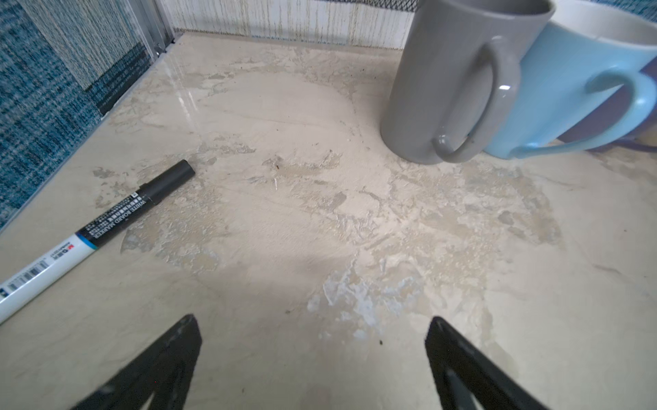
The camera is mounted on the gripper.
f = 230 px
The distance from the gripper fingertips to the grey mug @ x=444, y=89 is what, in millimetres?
172
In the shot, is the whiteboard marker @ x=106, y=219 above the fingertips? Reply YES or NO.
YES
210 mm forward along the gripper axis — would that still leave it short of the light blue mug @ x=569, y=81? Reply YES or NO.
NO
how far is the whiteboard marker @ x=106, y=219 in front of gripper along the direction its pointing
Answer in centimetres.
7.5
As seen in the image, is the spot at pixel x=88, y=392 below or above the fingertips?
below
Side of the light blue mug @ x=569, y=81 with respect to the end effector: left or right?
right
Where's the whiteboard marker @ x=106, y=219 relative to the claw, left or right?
left
